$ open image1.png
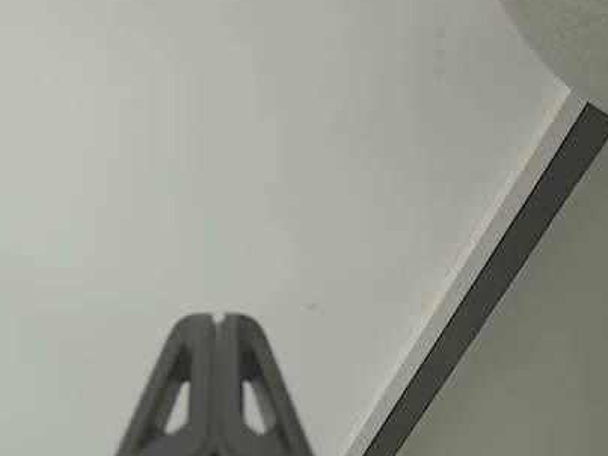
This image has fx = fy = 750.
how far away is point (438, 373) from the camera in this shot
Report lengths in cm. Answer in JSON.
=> {"answer_cm": 85.8}
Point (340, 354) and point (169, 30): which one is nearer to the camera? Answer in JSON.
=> {"answer": "point (169, 30)"}
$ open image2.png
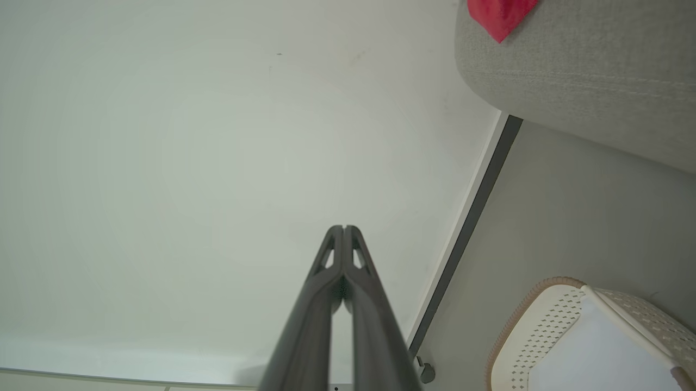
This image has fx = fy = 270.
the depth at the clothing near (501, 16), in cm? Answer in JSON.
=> {"answer_cm": 20.8}
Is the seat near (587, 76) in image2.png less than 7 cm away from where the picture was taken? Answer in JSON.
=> {"answer": false}
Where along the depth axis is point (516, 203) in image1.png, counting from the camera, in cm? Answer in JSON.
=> {"answer_cm": 77.0}
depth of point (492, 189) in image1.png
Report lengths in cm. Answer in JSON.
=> {"answer_cm": 77.1}
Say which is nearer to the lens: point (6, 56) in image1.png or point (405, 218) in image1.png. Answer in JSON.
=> {"answer": "point (6, 56) in image1.png"}
